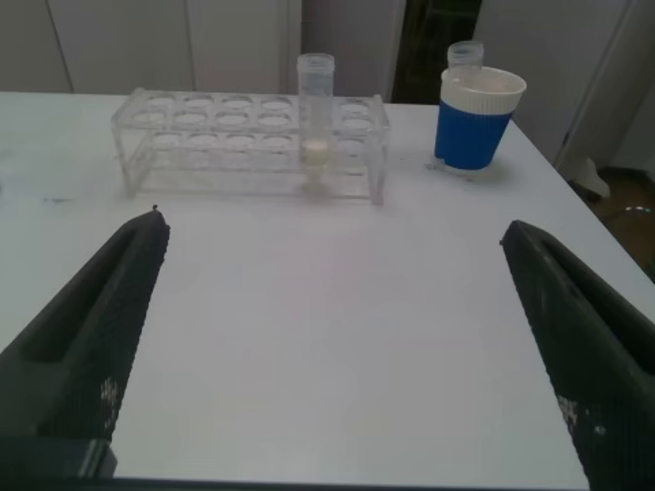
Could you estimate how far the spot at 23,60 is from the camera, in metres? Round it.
1.2 m
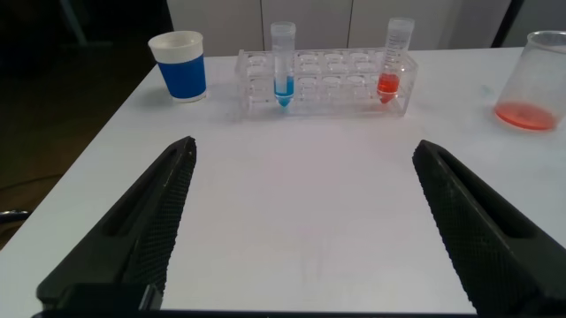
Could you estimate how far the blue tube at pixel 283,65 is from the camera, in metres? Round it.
0.4 m
